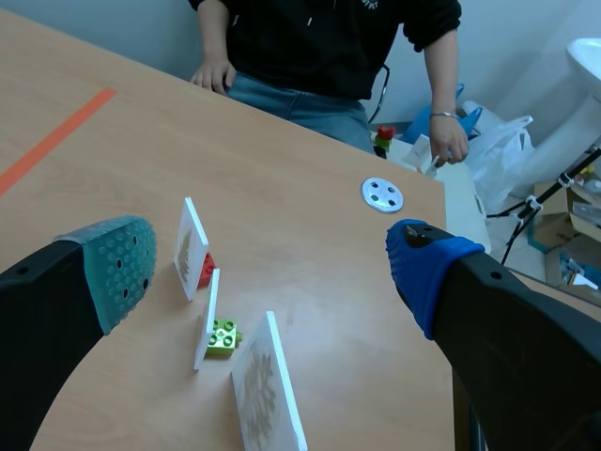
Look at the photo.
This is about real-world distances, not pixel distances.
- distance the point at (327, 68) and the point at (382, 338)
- about 0.709 m
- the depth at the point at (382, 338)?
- about 0.465 m
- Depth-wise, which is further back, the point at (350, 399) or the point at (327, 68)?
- the point at (327, 68)
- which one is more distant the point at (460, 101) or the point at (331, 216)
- the point at (460, 101)
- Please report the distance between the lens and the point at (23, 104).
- about 0.519 m
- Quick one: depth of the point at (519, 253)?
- about 2.061 m
